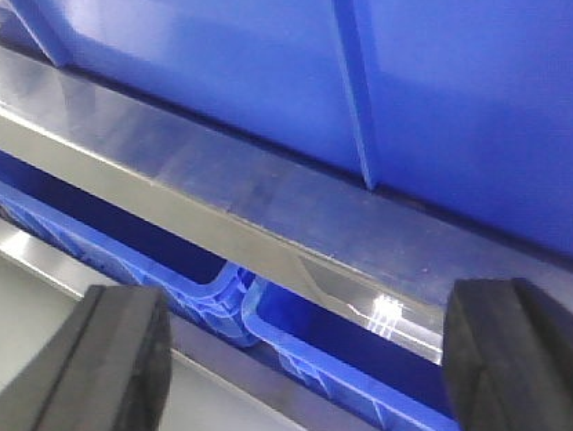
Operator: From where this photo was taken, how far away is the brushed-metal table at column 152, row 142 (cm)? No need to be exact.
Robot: 33
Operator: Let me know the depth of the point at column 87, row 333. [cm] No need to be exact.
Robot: 10
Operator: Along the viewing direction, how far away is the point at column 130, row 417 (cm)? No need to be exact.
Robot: 10
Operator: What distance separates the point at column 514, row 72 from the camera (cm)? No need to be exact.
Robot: 20
